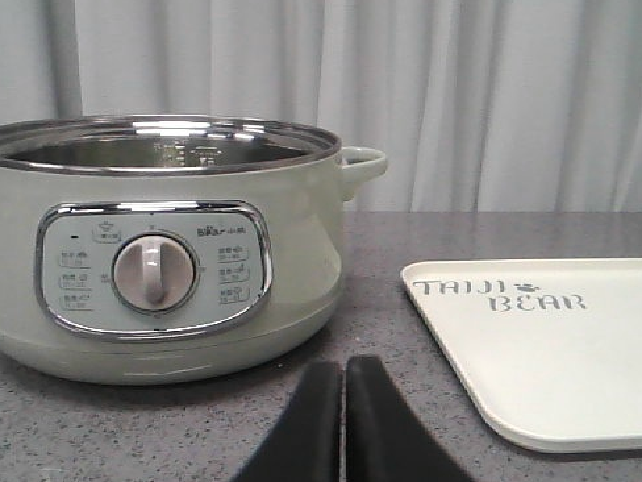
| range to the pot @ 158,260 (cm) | 32.9 |
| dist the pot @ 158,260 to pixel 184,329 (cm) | 4.3 |
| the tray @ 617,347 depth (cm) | 44.3 |
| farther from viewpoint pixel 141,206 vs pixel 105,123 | pixel 105,123 |
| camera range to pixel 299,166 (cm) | 37.3 |
